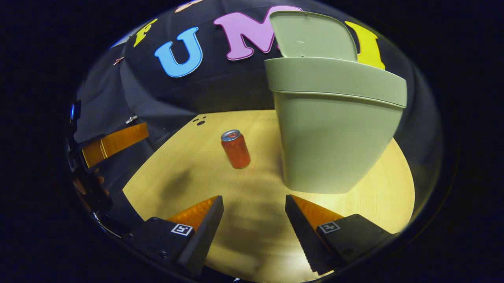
- For a two-finger grasp, how wide is the pop can?
A: 3 centimetres B: 6 centimetres
- B
- Can you tell me which is farther away, the garbage bin or the pop can?
A: the pop can B: the garbage bin
- A
- I'd like to know the distance between the garbage bin at (334, 133) and the pop can at (235, 149).
A: 23 centimetres B: 6 centimetres C: 47 centimetres D: 12 centimetres
- A
